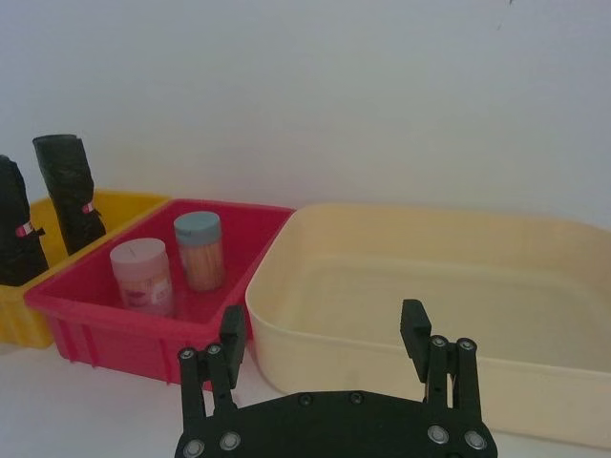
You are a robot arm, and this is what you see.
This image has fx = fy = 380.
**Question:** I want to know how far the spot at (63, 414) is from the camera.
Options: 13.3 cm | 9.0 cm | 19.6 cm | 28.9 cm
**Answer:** 28.9 cm

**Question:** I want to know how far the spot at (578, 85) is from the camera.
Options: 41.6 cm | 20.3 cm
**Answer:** 41.6 cm

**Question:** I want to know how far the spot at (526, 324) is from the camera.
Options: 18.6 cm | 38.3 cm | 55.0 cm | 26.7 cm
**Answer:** 38.3 cm

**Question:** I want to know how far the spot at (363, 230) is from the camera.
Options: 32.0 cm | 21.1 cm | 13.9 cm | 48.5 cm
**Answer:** 48.5 cm

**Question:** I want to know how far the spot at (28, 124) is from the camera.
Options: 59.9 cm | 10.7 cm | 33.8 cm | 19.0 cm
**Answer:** 59.9 cm

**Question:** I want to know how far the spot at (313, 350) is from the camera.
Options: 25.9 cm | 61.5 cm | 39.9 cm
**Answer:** 25.9 cm

